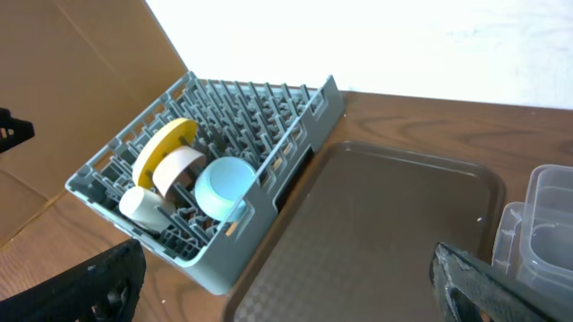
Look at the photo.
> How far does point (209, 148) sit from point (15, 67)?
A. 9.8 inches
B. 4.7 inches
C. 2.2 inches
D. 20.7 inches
D
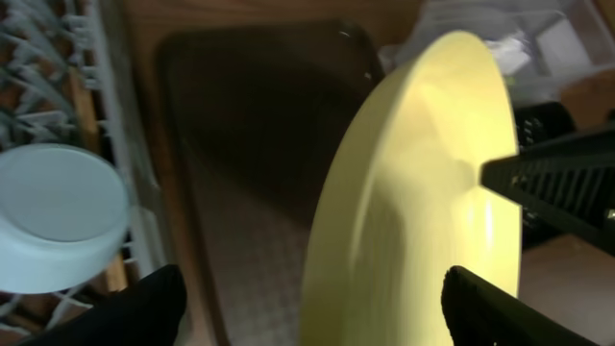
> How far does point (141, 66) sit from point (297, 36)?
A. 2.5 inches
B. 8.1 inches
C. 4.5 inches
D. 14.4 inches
B
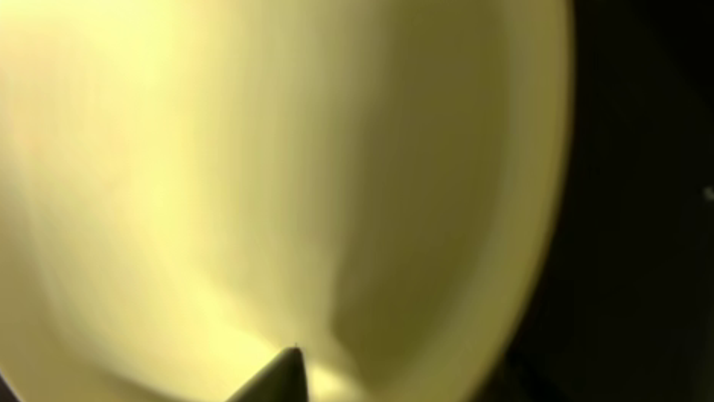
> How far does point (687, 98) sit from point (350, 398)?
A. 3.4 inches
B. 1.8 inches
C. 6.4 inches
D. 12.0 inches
A
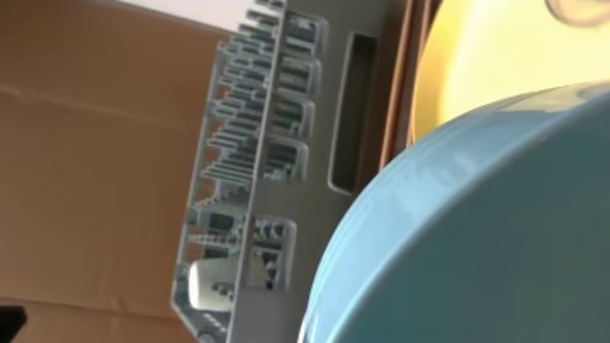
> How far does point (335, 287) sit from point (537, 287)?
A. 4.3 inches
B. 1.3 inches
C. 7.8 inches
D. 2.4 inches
D
